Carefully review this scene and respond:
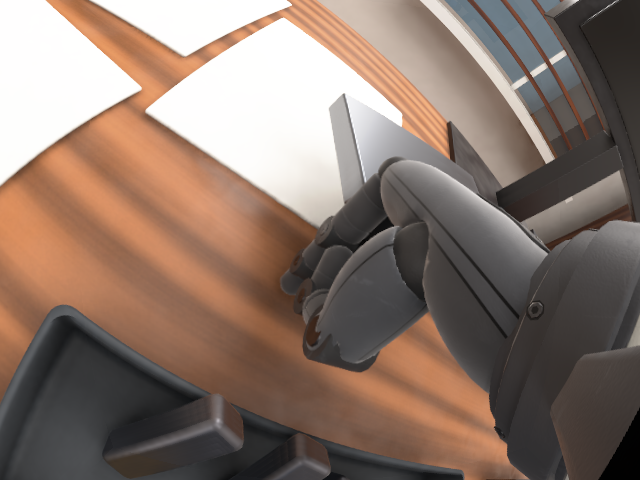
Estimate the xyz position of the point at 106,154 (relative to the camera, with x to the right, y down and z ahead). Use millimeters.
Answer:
(-123, -49, 142)

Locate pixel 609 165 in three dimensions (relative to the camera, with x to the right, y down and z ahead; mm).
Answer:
(507, -131, 354)

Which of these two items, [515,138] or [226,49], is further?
[515,138]

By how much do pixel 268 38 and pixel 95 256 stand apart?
0.945 ft

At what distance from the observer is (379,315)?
89mm

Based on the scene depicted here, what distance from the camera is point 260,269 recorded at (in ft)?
0.588

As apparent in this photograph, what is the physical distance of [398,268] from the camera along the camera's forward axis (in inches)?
3.39

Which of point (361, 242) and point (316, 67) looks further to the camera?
point (316, 67)

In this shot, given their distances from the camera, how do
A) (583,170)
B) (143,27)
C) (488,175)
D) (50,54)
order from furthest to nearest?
(488,175)
(583,170)
(143,27)
(50,54)

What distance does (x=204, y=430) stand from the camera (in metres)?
0.079

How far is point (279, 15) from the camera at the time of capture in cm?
33.7

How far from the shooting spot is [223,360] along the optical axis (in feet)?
0.471

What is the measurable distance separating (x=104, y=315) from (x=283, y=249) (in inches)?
4.52

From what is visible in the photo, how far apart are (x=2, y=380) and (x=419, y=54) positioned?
173.0 cm

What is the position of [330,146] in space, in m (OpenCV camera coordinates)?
(0.009, -0.084, 0.265)

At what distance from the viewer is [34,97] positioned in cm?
11.4

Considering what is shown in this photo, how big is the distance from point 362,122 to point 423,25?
58.70 inches

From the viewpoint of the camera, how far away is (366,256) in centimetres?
9.2

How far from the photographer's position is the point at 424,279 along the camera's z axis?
0.256 feet

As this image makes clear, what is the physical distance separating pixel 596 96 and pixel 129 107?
58.5cm

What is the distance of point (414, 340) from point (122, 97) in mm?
285

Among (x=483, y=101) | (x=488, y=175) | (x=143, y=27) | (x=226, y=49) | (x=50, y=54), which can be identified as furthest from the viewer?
(x=483, y=101)

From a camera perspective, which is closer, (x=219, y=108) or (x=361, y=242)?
(x=361, y=242)
